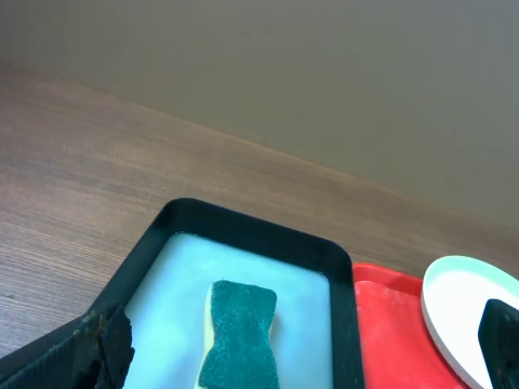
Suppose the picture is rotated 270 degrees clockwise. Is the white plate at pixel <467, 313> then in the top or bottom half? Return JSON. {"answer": "top"}
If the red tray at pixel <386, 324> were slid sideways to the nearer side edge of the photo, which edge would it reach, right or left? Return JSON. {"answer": "right"}
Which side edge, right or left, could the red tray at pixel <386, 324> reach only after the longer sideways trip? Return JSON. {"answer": "left"}
